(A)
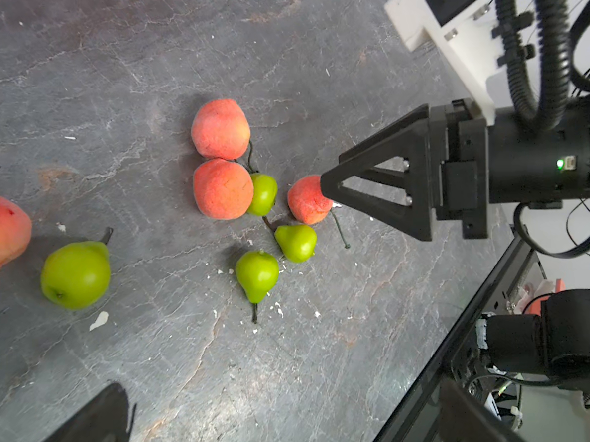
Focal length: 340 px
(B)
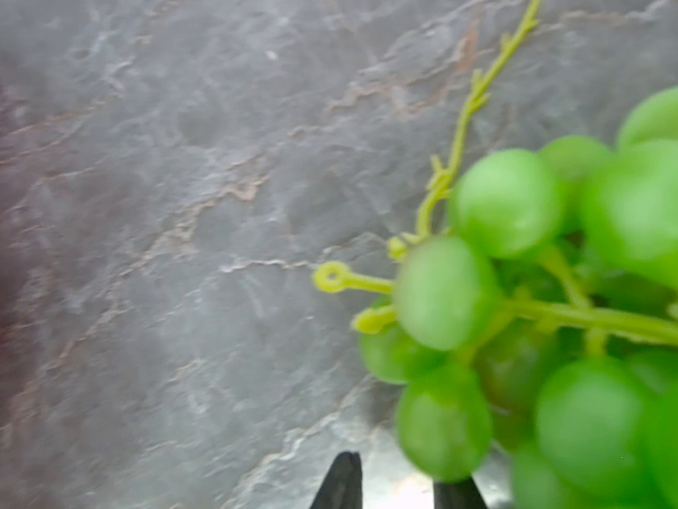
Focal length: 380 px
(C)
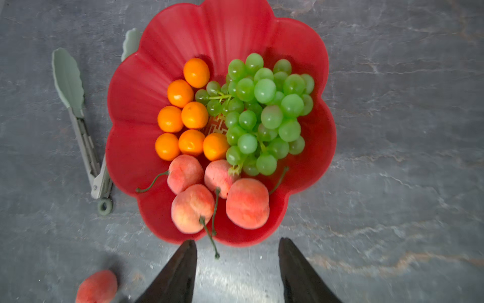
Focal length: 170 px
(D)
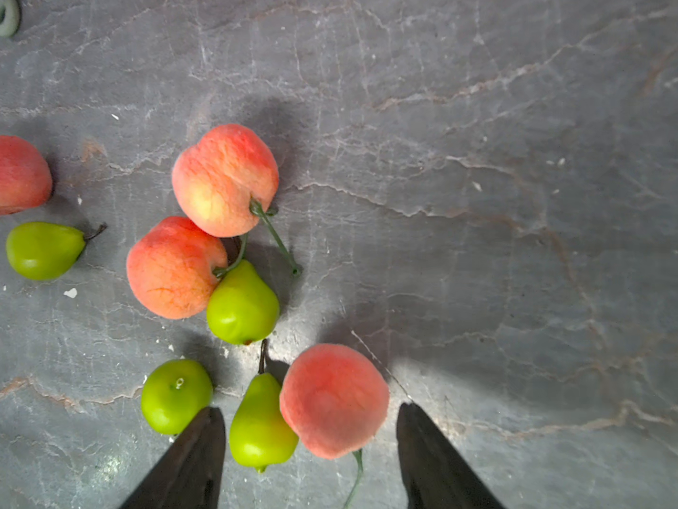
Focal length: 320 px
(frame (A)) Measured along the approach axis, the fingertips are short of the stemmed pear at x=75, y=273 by 2.9 in.
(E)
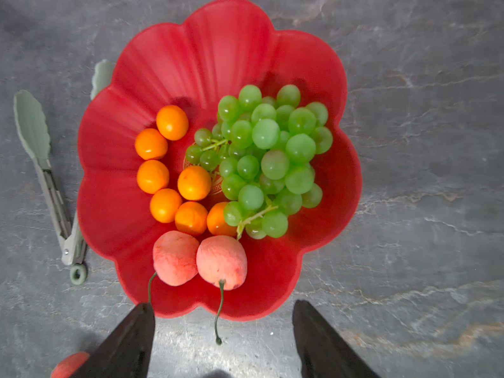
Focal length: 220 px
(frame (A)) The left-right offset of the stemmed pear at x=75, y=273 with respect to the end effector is 4.0 in to the left.
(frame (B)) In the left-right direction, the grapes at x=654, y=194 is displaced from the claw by 1.4 in to the right.
